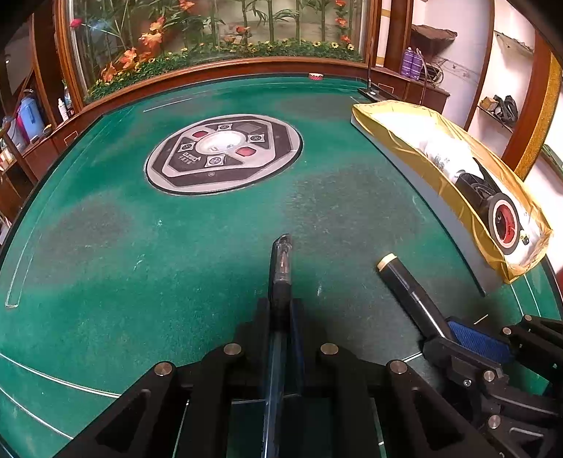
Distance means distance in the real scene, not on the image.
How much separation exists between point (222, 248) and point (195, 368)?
97mm

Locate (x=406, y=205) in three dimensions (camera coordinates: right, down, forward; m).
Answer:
(0.119, -0.025, 0.192)

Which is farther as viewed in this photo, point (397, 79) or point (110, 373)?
point (397, 79)

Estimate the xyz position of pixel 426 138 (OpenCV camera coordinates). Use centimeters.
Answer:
(20.8, -13.5, 25.6)

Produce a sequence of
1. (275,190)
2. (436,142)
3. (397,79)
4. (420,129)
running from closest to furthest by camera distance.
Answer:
(275,190) < (436,142) < (420,129) < (397,79)

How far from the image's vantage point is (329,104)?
1.200 feet

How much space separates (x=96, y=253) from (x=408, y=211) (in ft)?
0.944

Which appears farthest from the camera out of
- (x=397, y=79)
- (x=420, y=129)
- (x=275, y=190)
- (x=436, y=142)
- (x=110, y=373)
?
(x=397, y=79)

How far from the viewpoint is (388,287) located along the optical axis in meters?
0.137

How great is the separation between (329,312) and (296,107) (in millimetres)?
335

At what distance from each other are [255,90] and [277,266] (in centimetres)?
44.0

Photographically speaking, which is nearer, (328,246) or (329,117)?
(328,246)

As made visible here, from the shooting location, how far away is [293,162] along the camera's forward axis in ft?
0.745

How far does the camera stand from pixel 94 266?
141 mm

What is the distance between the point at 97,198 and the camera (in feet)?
0.656

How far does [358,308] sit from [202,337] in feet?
0.316

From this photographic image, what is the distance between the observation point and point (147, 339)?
0.110m

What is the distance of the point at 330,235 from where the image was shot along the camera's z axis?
0.542 feet

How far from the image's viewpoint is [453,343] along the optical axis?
3.41 inches

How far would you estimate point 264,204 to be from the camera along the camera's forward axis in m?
0.185

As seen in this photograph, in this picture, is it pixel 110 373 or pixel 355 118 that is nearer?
pixel 110 373

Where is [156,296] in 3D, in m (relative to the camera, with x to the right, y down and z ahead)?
(-0.084, 0.044, 0.130)

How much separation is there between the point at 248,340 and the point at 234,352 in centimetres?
1.1
